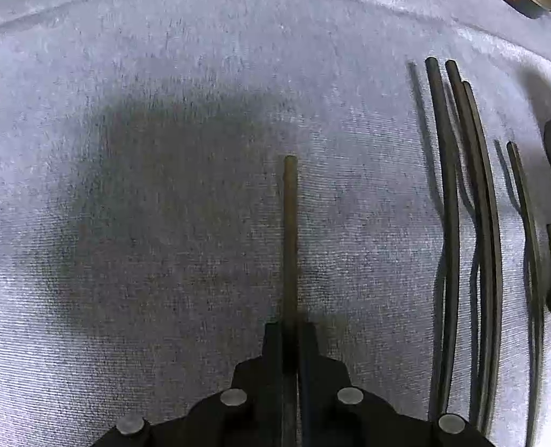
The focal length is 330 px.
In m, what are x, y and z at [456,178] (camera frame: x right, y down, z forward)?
(0.099, -0.026, 0.161)

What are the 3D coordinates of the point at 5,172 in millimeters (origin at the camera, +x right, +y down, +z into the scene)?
(-133, -28, 120)

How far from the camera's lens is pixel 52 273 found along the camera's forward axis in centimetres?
11.7

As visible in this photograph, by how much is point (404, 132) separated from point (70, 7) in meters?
0.221

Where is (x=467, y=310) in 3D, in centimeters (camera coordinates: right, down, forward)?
(10.0, 4.4, 14.6)

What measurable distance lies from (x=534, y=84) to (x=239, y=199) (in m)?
0.296

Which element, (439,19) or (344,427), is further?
(439,19)

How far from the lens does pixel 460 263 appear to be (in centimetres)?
15.1

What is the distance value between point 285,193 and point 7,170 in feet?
0.456

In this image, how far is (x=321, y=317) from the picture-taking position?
135mm

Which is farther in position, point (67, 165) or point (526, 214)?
point (526, 214)

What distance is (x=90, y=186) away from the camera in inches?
5.06

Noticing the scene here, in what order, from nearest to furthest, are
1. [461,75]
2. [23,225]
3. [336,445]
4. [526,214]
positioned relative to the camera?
[336,445]
[23,225]
[526,214]
[461,75]

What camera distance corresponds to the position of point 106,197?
129 millimetres

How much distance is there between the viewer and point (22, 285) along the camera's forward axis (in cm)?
11.3

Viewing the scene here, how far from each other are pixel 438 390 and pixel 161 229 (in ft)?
0.501

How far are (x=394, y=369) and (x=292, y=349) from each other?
5.4cm

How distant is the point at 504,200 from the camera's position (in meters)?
0.167

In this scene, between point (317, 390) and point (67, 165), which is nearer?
point (317, 390)

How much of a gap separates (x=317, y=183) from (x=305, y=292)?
0.049 m

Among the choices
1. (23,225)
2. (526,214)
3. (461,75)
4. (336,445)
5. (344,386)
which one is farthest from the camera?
(461,75)

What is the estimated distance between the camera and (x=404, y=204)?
155 mm

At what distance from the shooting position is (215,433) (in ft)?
0.201
